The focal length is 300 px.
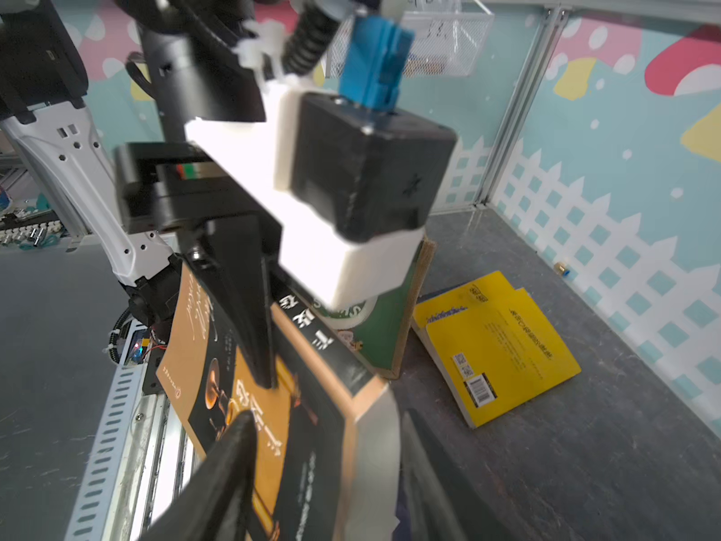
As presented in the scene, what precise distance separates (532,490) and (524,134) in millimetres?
690

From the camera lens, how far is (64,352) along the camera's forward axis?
431 millimetres

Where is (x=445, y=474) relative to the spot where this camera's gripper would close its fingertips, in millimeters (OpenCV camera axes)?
(29, -3, -22)

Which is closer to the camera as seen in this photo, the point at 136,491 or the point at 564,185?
the point at 136,491

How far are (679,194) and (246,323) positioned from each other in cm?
67.9

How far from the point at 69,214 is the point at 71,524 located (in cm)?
53.7

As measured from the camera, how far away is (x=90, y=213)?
0.982 ft

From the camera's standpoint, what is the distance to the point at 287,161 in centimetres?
8.3

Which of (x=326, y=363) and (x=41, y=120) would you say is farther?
(x=41, y=120)

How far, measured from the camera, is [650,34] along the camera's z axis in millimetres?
522

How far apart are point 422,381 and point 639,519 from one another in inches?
10.71

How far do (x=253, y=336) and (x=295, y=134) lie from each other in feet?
0.31

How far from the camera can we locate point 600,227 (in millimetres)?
637

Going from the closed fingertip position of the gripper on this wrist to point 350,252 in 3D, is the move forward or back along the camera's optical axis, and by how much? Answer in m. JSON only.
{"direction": "back", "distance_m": 0.018}

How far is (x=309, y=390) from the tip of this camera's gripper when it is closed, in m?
0.03

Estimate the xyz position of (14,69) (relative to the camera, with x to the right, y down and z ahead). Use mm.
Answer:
(-292, -157, 220)

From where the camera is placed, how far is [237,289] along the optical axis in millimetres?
133

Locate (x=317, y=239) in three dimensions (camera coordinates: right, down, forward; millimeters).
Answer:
(-12, -8, 80)

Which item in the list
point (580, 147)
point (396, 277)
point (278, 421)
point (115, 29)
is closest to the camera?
point (396, 277)

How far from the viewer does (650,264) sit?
56.7cm

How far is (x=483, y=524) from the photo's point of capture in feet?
0.21

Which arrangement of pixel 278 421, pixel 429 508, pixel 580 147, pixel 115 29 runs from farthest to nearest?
1. pixel 580 147
2. pixel 115 29
3. pixel 278 421
4. pixel 429 508

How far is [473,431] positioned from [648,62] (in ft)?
2.00

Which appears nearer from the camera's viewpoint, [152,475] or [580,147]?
[152,475]

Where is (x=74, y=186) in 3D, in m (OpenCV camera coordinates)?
(-0.296, -0.081, 0.280)

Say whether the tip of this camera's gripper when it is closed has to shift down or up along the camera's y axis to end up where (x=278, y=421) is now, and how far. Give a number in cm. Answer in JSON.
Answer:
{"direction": "down", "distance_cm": 2.0}

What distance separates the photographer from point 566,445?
0.45 m
